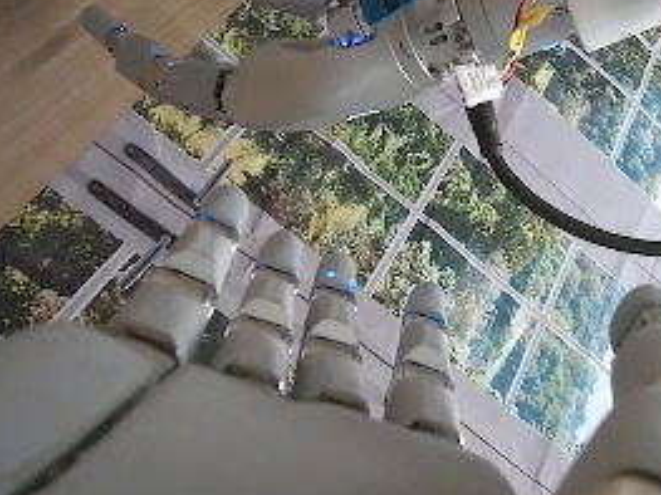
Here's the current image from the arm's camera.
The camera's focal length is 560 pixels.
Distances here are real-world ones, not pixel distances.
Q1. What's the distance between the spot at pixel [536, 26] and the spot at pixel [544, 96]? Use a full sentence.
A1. From the spot at pixel [536, 26] to the spot at pixel [544, 96] it is 56.9cm.

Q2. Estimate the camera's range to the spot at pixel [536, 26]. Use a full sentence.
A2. The z-distance from the camera to the spot at pixel [536, 26] is 23.7cm.

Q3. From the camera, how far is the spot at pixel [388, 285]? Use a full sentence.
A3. The scene depth at the spot at pixel [388, 285] is 59.8cm.

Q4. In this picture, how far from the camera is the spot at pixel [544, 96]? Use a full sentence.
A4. The z-distance from the camera to the spot at pixel [544, 96] is 75.4cm.

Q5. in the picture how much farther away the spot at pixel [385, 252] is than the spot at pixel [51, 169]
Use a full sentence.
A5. Along the depth axis, the spot at pixel [385, 252] lies beyond the spot at pixel [51, 169] by 8.3cm.

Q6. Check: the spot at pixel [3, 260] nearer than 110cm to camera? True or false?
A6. true

